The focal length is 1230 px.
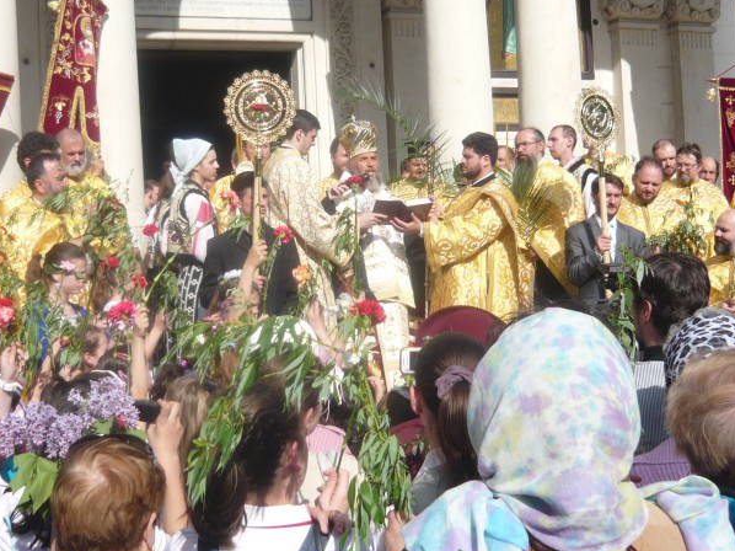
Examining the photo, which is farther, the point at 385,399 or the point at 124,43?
the point at 124,43

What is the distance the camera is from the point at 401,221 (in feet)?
21.7

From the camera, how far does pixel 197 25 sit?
1195 centimetres

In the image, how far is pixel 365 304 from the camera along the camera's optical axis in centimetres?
359

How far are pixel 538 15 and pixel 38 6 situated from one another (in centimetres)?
457

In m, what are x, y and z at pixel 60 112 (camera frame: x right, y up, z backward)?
(-2.11, 1.12, -8.38)

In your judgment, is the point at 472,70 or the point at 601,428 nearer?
the point at 601,428

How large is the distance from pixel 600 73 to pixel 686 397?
11.8 m

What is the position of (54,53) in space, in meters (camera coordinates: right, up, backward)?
(-2.09, 1.48, -8.11)

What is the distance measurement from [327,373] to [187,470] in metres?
0.38

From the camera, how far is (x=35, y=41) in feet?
36.4

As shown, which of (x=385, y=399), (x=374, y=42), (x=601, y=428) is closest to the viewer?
(x=601, y=428)

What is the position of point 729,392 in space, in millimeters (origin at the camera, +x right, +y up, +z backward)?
(742, -240, -2561)

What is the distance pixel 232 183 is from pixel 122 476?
5.29 meters

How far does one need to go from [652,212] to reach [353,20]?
4.98m

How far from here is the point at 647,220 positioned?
28.7 feet

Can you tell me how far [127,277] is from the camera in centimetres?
512

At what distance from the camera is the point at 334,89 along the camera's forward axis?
493 inches

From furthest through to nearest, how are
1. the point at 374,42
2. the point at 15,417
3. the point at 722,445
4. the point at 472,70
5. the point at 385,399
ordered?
the point at 374,42, the point at 472,70, the point at 385,399, the point at 15,417, the point at 722,445

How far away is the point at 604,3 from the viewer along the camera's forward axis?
14003 mm

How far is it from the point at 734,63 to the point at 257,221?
10659 millimetres

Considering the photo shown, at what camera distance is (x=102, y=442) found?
2.49m
